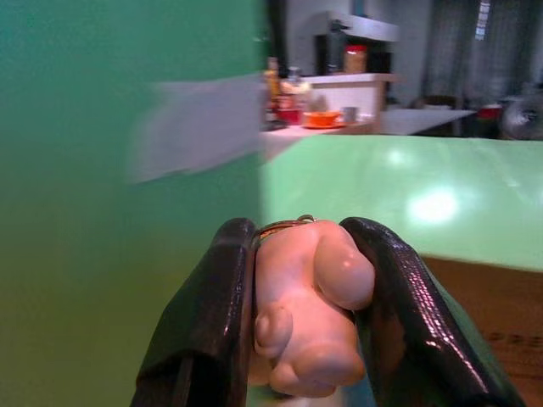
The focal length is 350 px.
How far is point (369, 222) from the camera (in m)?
0.092
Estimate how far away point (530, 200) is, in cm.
39.1
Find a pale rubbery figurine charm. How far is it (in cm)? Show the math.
Position in the image: (314, 277)
Edges: (256, 304), (362, 308)
Size in pixels = sqrt((362 - 256)^2 + (308 - 304)^2) = 106 px
Actual size: about 2.2 cm
Distance = focal length * actual size / size in pixels = 350 * 2.2 / 106 = 7.3 cm
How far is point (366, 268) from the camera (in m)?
0.072
